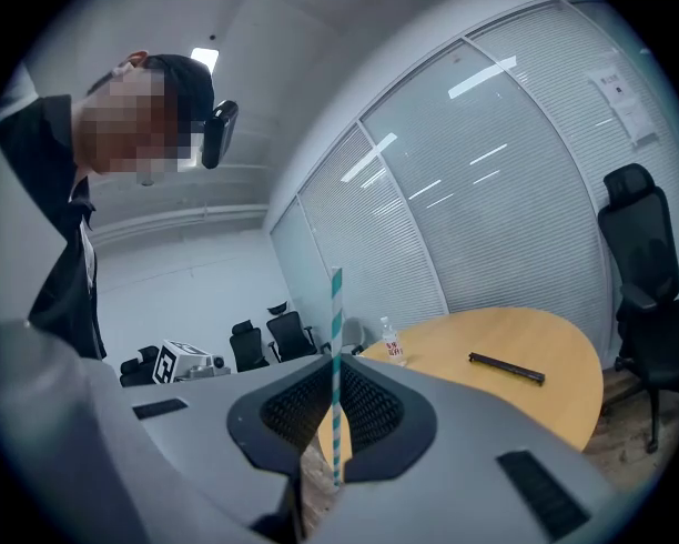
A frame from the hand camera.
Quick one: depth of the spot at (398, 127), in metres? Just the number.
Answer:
0.96
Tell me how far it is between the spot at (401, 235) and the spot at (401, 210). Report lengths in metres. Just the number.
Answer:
0.19
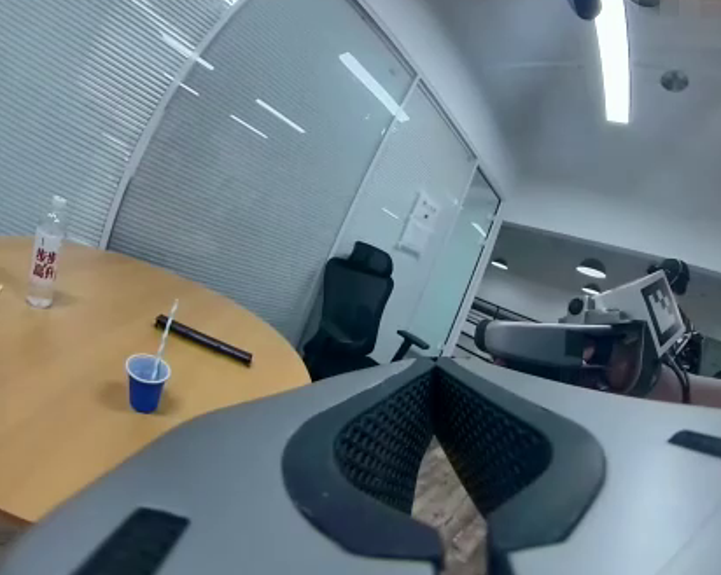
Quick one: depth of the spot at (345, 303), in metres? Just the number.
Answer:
1.69
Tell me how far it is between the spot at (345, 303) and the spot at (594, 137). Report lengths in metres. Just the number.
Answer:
2.91
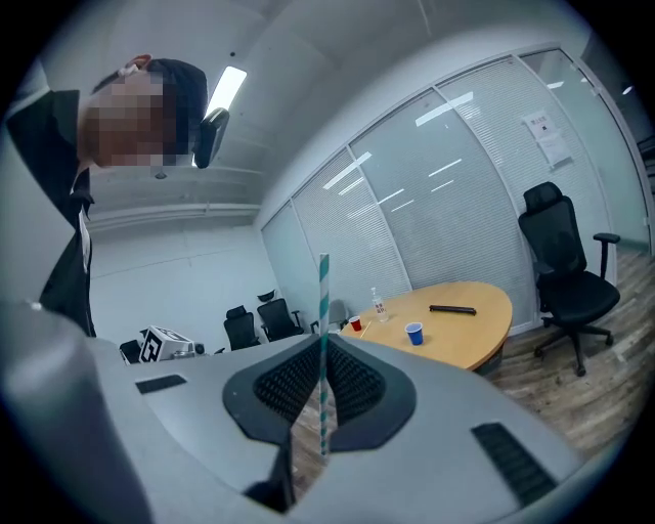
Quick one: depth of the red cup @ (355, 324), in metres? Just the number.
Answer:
0.93
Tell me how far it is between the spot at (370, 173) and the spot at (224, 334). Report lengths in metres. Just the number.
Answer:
3.06
